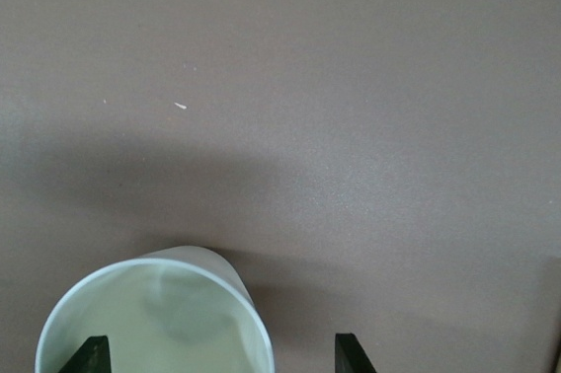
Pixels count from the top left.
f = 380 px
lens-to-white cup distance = 18.8 centimeters.
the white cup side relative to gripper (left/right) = Left.
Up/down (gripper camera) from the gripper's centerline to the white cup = Down.
